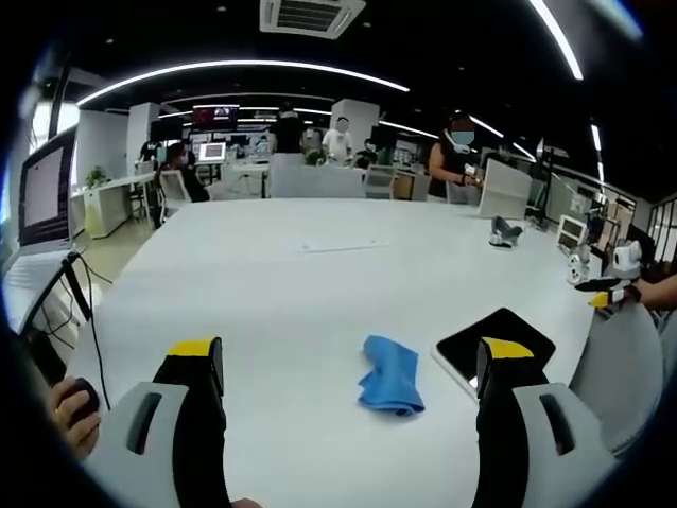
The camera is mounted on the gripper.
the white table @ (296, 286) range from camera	43 cm.
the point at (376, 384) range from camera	23 cm.
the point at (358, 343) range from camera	31 cm.
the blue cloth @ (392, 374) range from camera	23 cm.
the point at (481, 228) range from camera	93 cm.
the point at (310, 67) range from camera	322 cm.
